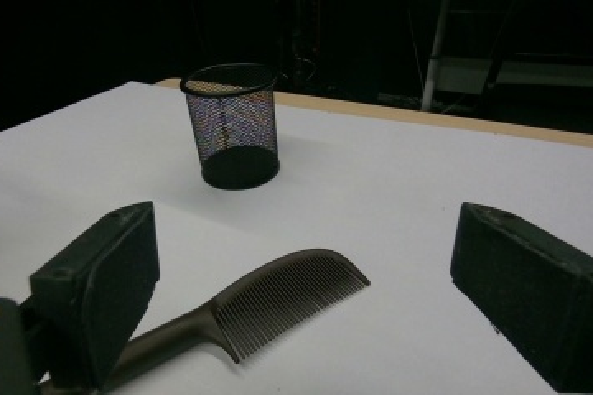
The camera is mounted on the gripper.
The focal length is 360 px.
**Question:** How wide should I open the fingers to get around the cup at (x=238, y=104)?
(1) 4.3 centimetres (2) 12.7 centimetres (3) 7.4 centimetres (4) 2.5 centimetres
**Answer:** 3

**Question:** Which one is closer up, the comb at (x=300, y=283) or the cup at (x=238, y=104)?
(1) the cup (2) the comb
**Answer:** 2

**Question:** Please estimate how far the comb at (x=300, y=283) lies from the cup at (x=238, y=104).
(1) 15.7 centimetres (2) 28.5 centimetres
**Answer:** 1

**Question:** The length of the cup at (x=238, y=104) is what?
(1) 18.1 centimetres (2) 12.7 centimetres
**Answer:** 2

